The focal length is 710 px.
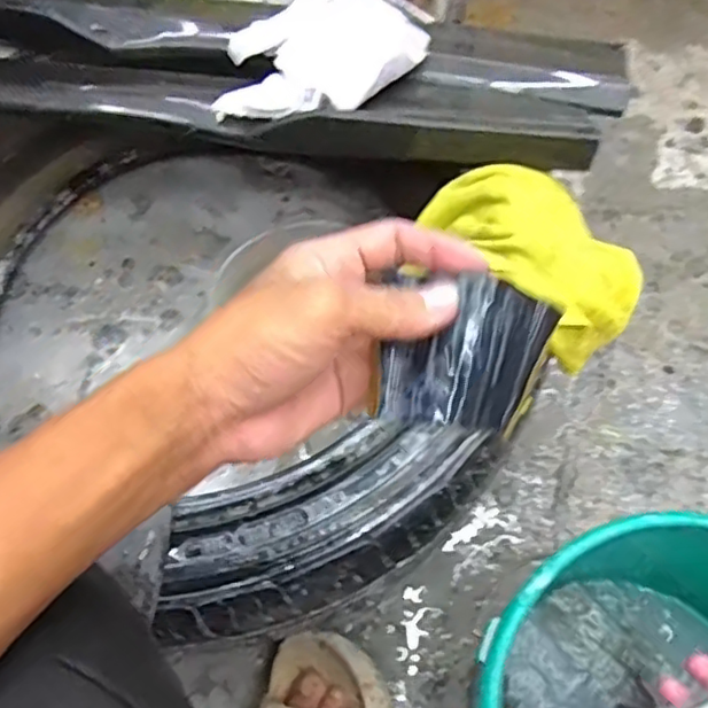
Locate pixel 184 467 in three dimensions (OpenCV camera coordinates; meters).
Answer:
(-0.069, 0.046, 0.293)

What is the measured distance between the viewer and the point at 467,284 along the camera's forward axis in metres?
0.318

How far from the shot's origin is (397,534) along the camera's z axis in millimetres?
509

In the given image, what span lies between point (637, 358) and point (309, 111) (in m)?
0.480

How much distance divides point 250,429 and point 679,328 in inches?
27.14

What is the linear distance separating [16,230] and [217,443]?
0.725 meters

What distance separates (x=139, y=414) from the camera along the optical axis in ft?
0.911

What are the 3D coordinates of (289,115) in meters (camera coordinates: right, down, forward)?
(-0.054, -0.200, 0.590)

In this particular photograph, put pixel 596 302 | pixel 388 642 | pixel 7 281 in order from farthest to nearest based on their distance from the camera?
pixel 7 281
pixel 388 642
pixel 596 302

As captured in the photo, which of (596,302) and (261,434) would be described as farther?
(596,302)

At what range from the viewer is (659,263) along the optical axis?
879mm

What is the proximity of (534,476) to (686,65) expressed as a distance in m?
0.668

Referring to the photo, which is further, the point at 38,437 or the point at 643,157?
the point at 643,157

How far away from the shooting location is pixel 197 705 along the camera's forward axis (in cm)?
68.2

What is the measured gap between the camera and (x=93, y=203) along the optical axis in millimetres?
909

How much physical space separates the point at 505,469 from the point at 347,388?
47.9 cm

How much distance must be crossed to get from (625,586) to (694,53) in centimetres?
81.6

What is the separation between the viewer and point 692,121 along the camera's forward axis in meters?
0.983

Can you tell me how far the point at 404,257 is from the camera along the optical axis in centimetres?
32.7

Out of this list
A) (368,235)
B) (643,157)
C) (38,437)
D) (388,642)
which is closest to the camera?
(38,437)

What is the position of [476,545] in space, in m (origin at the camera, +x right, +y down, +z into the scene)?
(0.127, 0.197, 0.747)

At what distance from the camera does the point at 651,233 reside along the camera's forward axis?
0.898m

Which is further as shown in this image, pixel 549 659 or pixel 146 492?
pixel 549 659
